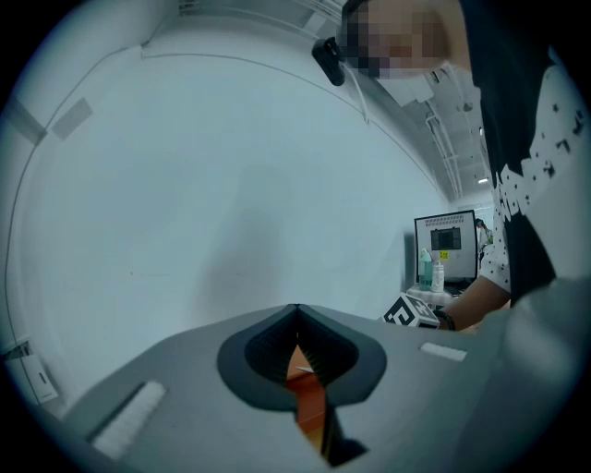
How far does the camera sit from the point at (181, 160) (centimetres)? Roughly 34.4 cm.
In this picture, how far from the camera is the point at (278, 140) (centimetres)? Roughly 50.7 cm.
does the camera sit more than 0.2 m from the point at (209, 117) Yes.
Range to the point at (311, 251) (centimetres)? Roughly 52.2 cm.
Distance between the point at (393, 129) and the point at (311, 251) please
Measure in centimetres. Roughly 185.8 cm.
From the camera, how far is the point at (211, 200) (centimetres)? Roughly 38.6 cm.
